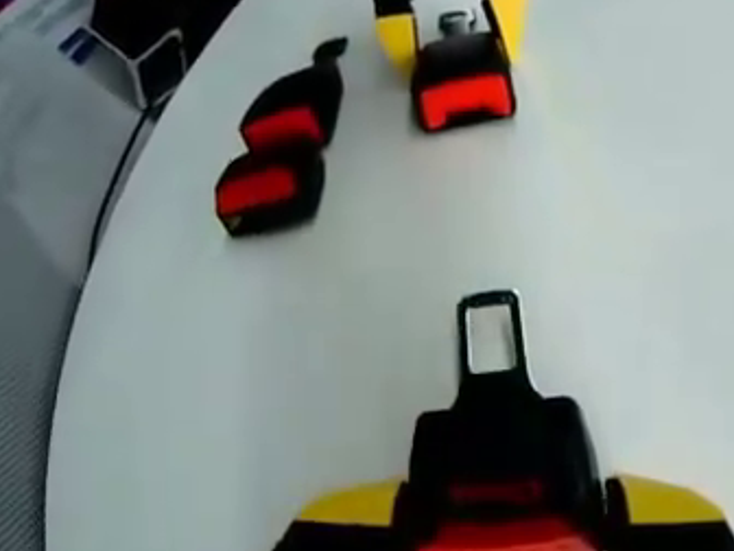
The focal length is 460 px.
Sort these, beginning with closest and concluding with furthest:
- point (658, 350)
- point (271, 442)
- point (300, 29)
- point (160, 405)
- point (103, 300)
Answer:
point (658, 350), point (271, 442), point (160, 405), point (103, 300), point (300, 29)

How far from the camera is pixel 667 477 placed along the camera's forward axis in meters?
0.105

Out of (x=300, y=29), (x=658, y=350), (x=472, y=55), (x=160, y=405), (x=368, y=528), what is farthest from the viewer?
(x=300, y=29)

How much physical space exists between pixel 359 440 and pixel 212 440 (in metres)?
0.065

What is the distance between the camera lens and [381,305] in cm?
18.0

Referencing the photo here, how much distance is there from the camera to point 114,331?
0.779 ft

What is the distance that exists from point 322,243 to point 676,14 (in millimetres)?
300

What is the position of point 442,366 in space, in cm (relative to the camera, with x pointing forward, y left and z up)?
(15.5, -2.5, -3.1)

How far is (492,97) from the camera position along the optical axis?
20.6 centimetres

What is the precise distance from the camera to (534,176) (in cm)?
19.1

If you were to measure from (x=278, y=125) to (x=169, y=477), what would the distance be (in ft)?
0.589

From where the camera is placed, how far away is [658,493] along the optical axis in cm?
7.9

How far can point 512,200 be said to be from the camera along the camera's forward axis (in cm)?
18.7

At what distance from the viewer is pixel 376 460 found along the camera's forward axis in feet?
0.473

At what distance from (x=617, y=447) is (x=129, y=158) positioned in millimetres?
418

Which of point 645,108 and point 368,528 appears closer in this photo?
point 368,528

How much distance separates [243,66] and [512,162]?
12.14 inches

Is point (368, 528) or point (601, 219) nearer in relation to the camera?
point (368, 528)

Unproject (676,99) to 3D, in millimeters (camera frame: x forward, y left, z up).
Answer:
(191, -157, 97)

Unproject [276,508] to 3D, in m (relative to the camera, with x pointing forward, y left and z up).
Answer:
(0.147, 0.036, -0.080)

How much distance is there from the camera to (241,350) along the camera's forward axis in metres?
0.193

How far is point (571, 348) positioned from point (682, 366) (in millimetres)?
39
